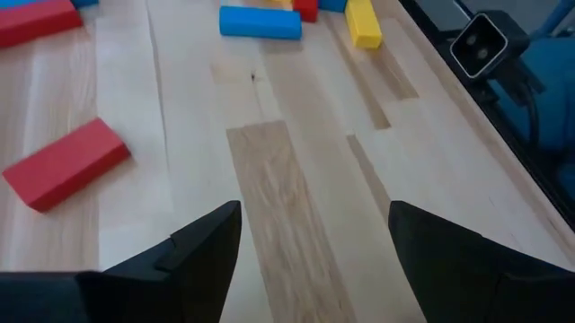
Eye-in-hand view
- If you moved straight from the lens to each object at the same pace, which trip, to the yellow block at (362, 22) or the red block at (52, 173), would be quicker?
- The red block
- A point one quarter of the way from the red block at (52, 173) toward the yellow block at (362, 22) lies on which side of the red block at (52, 173), right or left?
- Right
- A box must be placed so both the yellow block at (362, 22) and the blue block at (246, 21) are to its left in the image. Which one should it sit just beside, the yellow block at (362, 22) or the blue block at (246, 21)?
- The yellow block
- If the blue block at (246, 21) and the red block at (52, 173) exchange spots in this image, where does the blue block at (246, 21) sit relative to the red block at (52, 173), right or left?
- Left
- If an editor dragged the two together until they overlapped, respecting occlusion by depth, which of the blue block at (246, 21) or the red block at (52, 173) would stay fully visible?
- The red block
